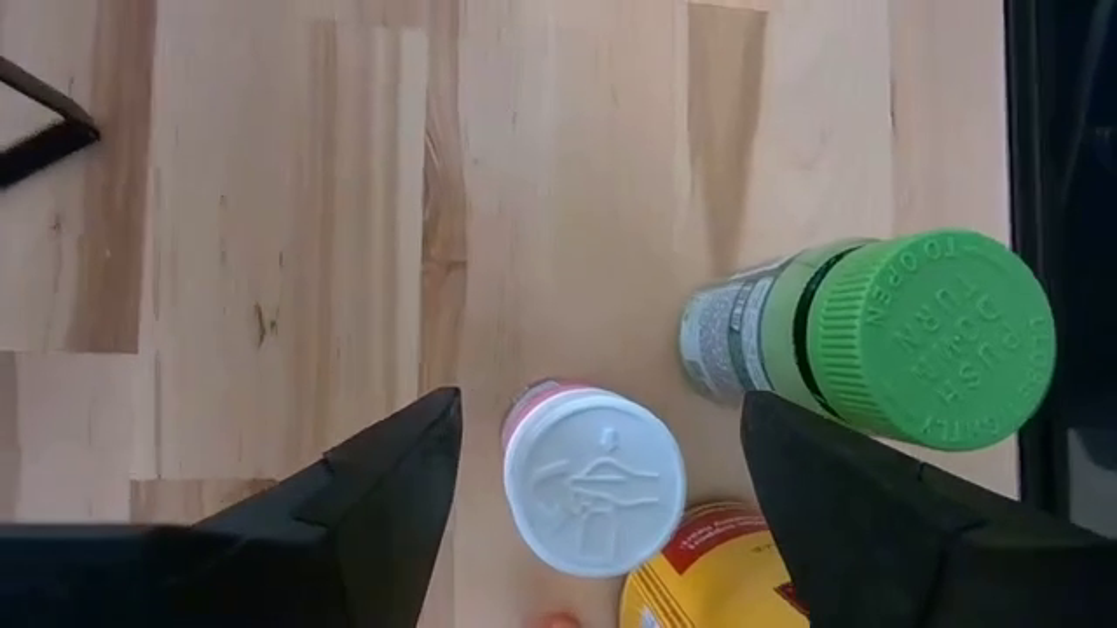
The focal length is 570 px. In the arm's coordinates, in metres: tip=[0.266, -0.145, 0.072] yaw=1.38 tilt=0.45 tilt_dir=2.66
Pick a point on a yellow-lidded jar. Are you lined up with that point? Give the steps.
Yellow-lidded jar: at (712, 573)
Spot straight below the gripper: (600, 411)
Offset right in the image ≈ 0.040 m
Offset up in the image ≈ -0.050 m
Image right, in the arm's axes = (cos(yaw), sin(yaw)) = (cos(1.38), sin(1.38)) = (0.190, 0.982)
Image up, in the arm's axes = (-sin(yaw), cos(yaw)) = (-0.982, 0.190)
Move = offset right · image right + offset up · image up = 0.040 · (0.190, 0.982) + (-0.050) · (-0.982, 0.190) = (0.057, 0.030) m
New position = tip + move = (0.266, -0.145) + (0.057, 0.030) = (0.323, -0.115) m
Distance to move = √(0.057² + 0.030²) = 0.064 m
Lined up (within 0.02 m)? 0.064 ≥ 0.02, so no
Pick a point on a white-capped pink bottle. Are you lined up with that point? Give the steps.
White-capped pink bottle: at (590, 480)
Spot straight below the gripper: (600, 411)
Offset right in the image ≈ -0.002 m
Offset up in the image ≈ -0.015 m
Image right, in the arm's axes = (cos(yaw), sin(yaw)) = (cos(1.38), sin(1.38)) = (0.190, 0.982)
Image up, in the arm's axes = (-sin(yaw), cos(yaw)) = (-0.982, 0.190)
Move = offset right · image right + offset up · image up = -0.002 · (0.190, 0.982) + (-0.015) · (-0.982, 0.190) = (0.014, -0.005) m
New position = tip + move = (0.266, -0.145) + (0.014, -0.005) = (0.280, -0.150) m
Distance to move = √(0.014² + (-0.005)²) = 0.015 m
Lined up (within 0.02 m)? 0.015 < 0.02, so yes
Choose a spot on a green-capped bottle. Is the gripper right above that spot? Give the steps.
Green-capped bottle: at (873, 341)
Spot straight below the gripper: (600, 411)
Offset right in the image ≈ 0.049 m
Offset up in the image ≈ 0.014 m
Image right, in the arm's axes = (cos(yaw), sin(yaw)) = (cos(1.38), sin(1.38)) = (0.190, 0.982)
Image up, in the arm's axes = (-sin(yaw), cos(yaw)) = (-0.982, 0.190)
Move = offset right · image right + offset up · image up = 0.049 · (0.190, 0.982) + 0.014 · (-0.982, 0.190) = (-0.004, 0.051) m
New position = tip + move = (0.266, -0.145) + (-0.004, 0.051) = (0.262, -0.094) m
Distance to move = √((-0.004)² + 0.051²) = 0.051 m
Lined up (within 0.02 m)? 0.051 ≥ 0.02, so no
